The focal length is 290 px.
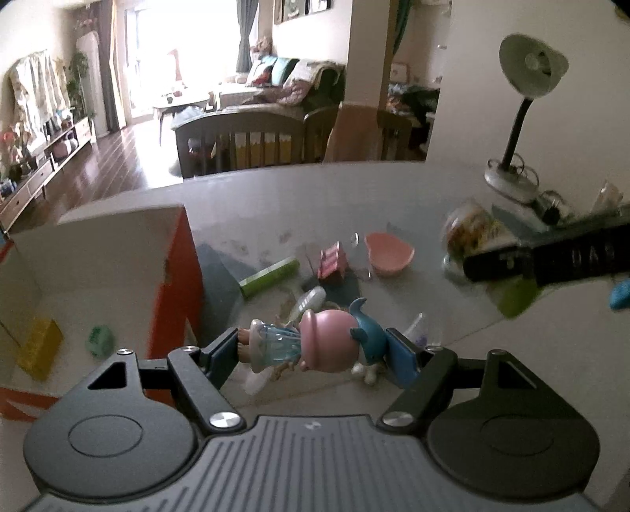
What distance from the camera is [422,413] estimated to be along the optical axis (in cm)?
6.1

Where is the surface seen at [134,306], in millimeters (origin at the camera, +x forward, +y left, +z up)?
(310, 217, -53)

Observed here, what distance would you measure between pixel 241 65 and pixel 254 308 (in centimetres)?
479.4

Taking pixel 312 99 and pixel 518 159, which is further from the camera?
pixel 312 99

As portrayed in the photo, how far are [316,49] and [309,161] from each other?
76.46 inches

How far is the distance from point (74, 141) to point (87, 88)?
1048 millimetres

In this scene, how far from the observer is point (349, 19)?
1.537 meters

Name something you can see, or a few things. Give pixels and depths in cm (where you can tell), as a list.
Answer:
- pink toy (333, 262): 36.3 cm
- desk lamp (512, 173): 65.0 cm
- yellow block (39, 349)
- orange-and-white box (118, 252): 30.0 cm

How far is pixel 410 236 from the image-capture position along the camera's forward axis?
44.9 centimetres

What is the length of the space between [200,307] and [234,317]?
0.043 meters

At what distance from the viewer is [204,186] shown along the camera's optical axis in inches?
21.19

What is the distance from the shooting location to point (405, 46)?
4.022m

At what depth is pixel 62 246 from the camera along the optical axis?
27.2 cm

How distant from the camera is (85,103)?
9.262ft

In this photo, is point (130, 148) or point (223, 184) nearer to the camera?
point (223, 184)

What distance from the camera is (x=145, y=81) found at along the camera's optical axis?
3.415 metres

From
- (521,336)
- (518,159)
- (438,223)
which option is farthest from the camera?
(518,159)

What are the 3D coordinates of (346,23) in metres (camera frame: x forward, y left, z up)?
(1.584, -0.239, 1.695)
